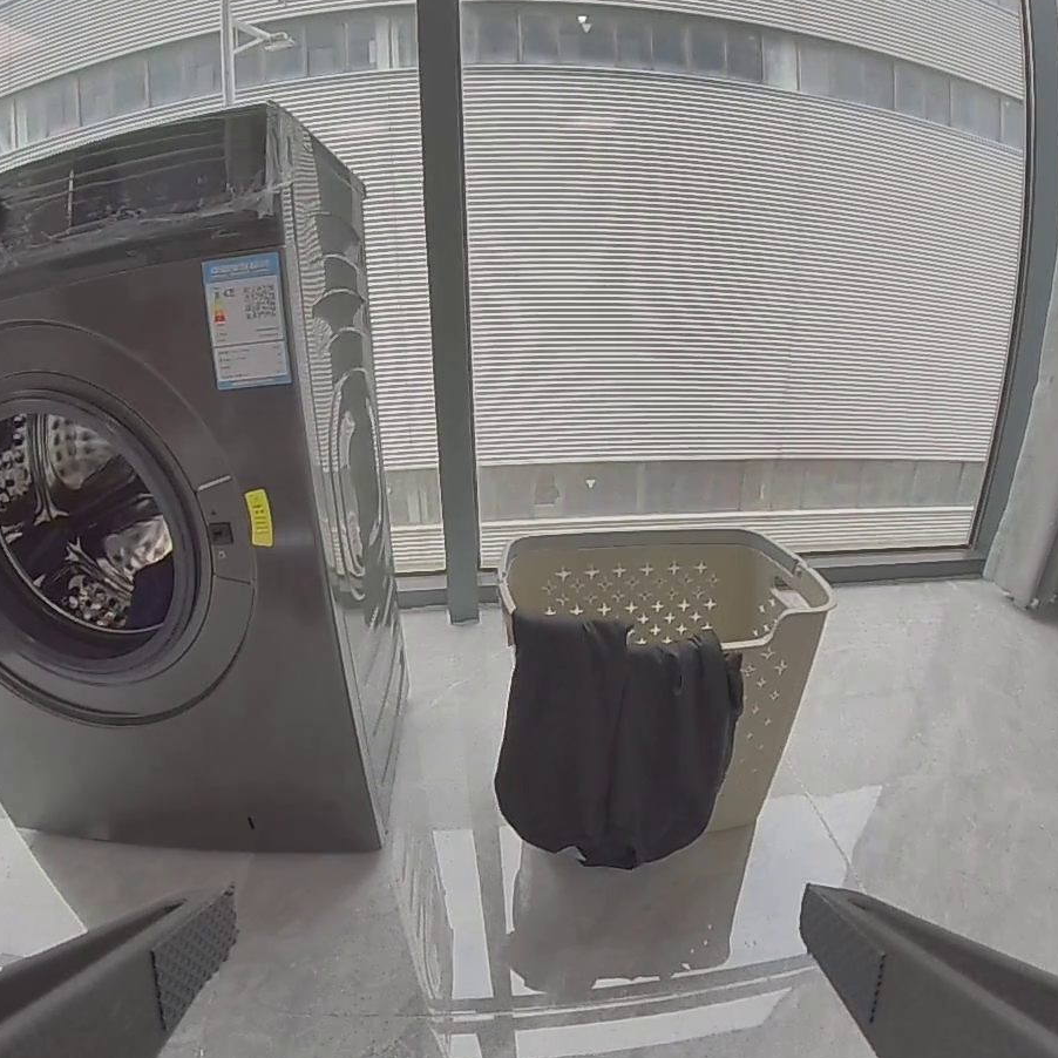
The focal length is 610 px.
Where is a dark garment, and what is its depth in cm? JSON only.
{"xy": [615, 733], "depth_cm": 61.1}
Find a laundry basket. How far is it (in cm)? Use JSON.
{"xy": [761, 587], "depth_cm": 80.6}
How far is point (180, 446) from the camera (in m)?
0.51
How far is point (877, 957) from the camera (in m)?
0.07
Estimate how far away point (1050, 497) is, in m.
1.13
